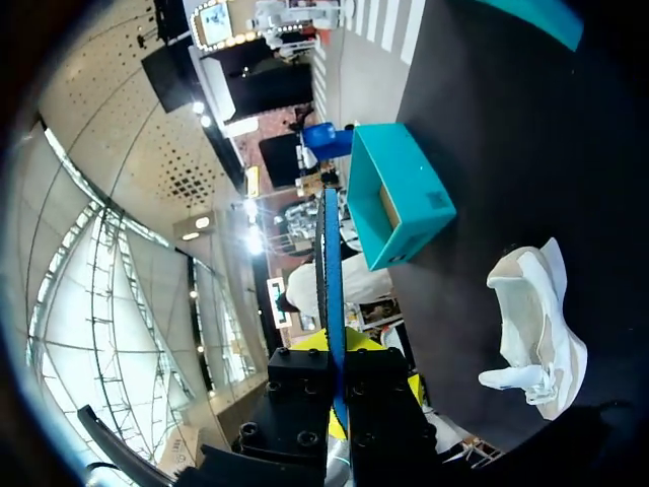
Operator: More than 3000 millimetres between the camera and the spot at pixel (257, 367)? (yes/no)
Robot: Yes
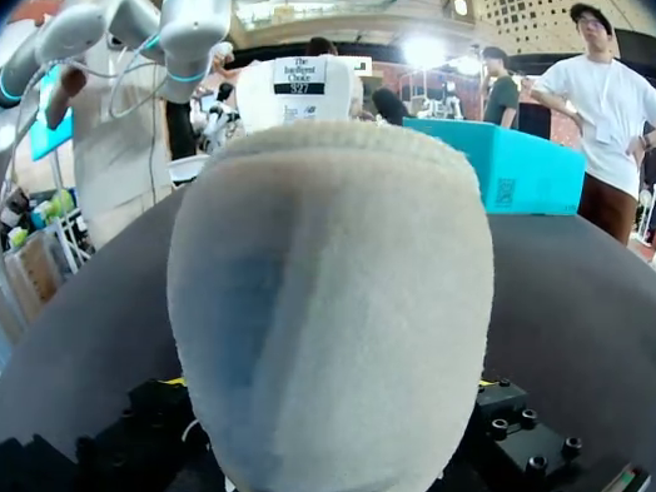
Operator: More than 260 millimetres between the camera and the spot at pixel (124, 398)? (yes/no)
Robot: No
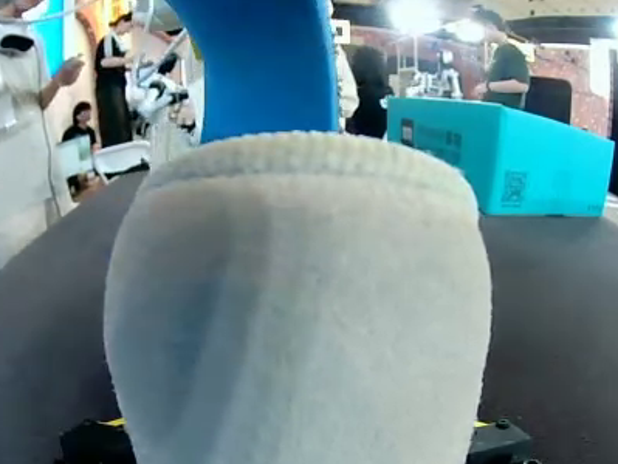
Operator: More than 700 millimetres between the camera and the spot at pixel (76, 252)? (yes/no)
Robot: No
